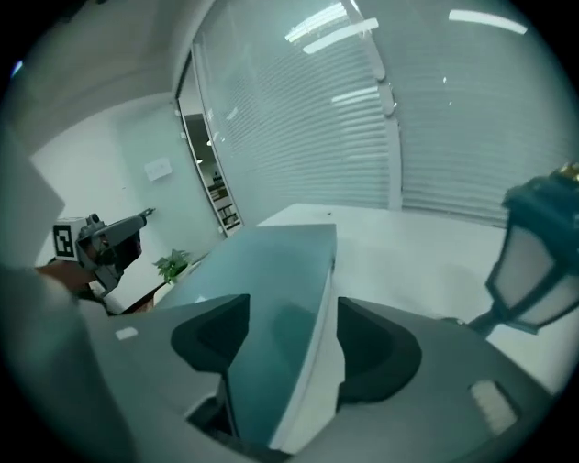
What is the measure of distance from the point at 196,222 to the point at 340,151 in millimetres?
1797

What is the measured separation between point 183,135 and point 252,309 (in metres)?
2.124

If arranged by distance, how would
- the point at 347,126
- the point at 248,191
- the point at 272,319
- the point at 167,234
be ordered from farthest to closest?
the point at 167,234
the point at 248,191
the point at 347,126
the point at 272,319

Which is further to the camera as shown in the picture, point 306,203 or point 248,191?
point 248,191

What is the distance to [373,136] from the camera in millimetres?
302

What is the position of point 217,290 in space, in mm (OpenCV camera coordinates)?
(-98, 80, 167)

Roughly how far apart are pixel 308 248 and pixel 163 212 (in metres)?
1.846

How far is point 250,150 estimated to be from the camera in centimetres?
67.3

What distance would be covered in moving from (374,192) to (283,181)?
0.397m

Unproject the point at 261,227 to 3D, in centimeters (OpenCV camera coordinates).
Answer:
(-6.6, -0.8, 31.5)

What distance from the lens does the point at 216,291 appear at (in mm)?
166

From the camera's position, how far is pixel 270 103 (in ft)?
1.463

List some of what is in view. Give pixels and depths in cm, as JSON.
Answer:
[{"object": "folder", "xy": [280, 271], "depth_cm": 17.4}]

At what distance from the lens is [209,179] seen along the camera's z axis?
17.944 ft

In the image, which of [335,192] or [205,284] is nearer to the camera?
[205,284]

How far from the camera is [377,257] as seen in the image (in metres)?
0.221

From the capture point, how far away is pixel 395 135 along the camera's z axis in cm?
25.1

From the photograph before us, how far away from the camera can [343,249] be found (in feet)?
0.870
